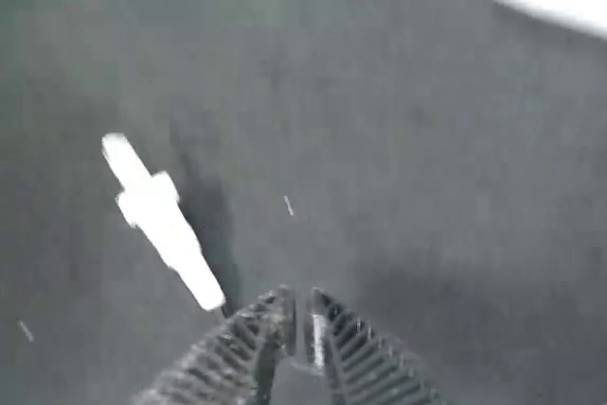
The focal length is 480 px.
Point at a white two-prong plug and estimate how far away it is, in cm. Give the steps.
Position in the image: (157, 210)
Opposite edges: (115, 132), (202, 308)
Span in the image = √((202 - 115)² + (308 - 132)²) = 196 px
Real span ≈ 6.2 cm
Depth = focal length × real span / span in the image = 480 × 6.2 / 196 = 15.2 cm
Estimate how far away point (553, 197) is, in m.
0.155
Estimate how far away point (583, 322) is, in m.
0.159
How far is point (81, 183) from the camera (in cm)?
15.4
